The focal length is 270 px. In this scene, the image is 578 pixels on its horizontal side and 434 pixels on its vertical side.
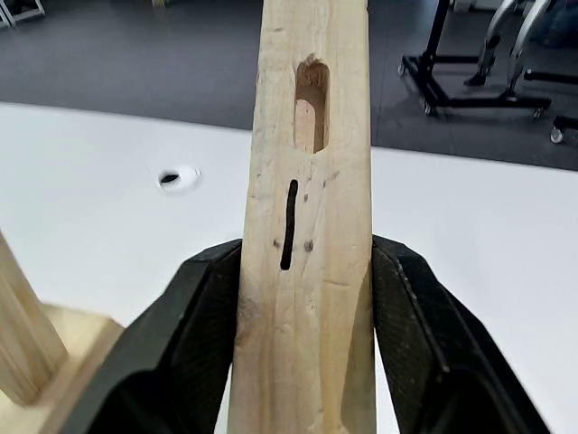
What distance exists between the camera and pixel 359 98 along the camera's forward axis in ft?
0.324

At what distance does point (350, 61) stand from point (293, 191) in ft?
0.184

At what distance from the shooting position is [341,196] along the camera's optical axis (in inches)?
3.45

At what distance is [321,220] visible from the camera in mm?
85

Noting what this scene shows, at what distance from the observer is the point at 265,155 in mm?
93

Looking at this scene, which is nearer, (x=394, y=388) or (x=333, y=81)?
(x=394, y=388)

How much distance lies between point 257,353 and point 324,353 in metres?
0.019

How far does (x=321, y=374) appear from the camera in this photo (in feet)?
0.247

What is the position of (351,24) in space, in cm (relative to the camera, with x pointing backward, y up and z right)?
(-10.6, 7.9, 2.0)

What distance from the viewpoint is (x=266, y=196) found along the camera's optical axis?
0.290 feet

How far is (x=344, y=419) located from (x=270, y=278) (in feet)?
0.142

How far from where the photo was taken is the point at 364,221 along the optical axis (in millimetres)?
85

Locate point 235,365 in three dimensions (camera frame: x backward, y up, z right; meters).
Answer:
(-0.077, -0.038, -0.018)

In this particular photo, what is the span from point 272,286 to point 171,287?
0.027m

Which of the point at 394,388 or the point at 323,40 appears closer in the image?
the point at 394,388

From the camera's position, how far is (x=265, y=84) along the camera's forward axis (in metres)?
0.102

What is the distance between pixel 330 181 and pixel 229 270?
0.042 meters

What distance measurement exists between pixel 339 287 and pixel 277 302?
0.061ft

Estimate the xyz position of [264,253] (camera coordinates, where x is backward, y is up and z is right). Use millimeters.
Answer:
(-84, -7, -11)

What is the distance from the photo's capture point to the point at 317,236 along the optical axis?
0.084 meters

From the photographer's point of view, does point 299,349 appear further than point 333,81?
No
